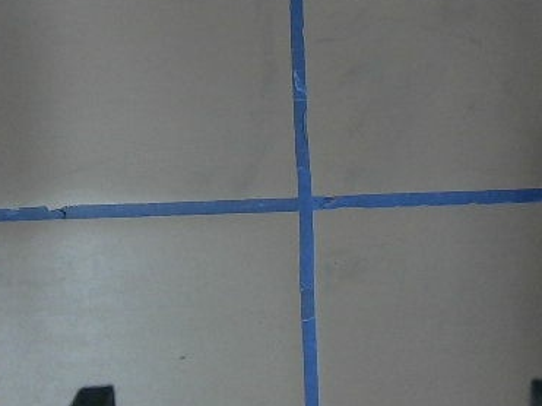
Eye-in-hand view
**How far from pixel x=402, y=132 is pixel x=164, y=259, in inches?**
7.8 inches.

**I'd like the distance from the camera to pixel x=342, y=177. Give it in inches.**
19.6 inches.

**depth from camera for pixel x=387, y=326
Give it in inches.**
19.8 inches.

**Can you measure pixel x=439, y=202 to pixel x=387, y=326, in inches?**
3.8 inches.

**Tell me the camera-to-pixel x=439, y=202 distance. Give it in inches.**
19.6 inches.

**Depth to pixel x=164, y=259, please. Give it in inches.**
19.8 inches.

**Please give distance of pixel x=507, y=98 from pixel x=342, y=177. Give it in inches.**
5.2 inches.

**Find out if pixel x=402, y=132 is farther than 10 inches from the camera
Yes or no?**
Yes.

